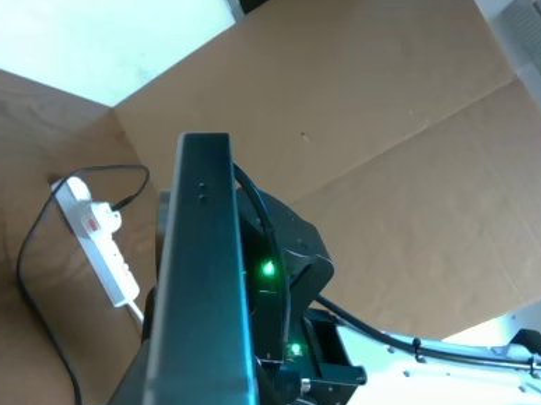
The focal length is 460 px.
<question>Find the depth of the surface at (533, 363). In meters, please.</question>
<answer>Roughly 0.377 m from the viewpoint.</answer>
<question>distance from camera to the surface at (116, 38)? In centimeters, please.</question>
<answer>The depth is 80.7 cm.</answer>
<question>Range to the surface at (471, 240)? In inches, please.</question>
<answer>It's about 39.3 in away.</answer>
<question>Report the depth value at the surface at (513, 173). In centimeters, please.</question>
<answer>About 98.7 cm from the camera.</answer>
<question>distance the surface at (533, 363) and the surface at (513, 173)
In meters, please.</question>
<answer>0.697 m or so.</answer>
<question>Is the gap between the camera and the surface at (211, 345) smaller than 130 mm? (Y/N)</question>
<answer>Y.</answer>
